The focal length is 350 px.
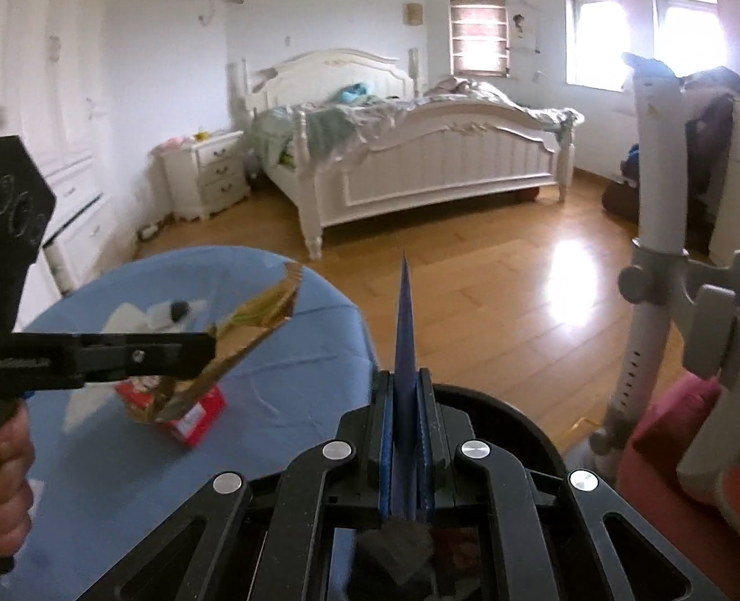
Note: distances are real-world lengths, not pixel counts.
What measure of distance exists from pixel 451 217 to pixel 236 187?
1.797 m

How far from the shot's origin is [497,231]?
183.4 cm

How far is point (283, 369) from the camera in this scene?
0.271m

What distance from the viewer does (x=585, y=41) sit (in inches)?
88.44

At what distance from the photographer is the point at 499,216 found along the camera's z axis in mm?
2023

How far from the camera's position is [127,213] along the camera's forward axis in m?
2.151

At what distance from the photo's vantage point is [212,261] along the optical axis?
0.443 m

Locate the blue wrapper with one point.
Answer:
(405, 331)

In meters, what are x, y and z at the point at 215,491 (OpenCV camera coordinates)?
(-0.035, 0.042, 0.064)

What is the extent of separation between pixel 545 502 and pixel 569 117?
265.2cm

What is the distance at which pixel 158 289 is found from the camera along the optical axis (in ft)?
1.310

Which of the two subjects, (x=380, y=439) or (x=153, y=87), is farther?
(x=153, y=87)

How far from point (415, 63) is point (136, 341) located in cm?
424.3

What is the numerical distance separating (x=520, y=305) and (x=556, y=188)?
171.7cm

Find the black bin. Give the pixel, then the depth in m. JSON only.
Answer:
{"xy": [514, 426], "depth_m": 0.332}

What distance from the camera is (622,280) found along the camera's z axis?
1.182 ft

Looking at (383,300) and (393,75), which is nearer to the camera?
(383,300)

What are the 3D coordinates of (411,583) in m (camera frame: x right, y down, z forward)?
(0.048, 0.392, 0.361)

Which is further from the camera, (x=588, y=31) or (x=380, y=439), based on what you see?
(x=588, y=31)
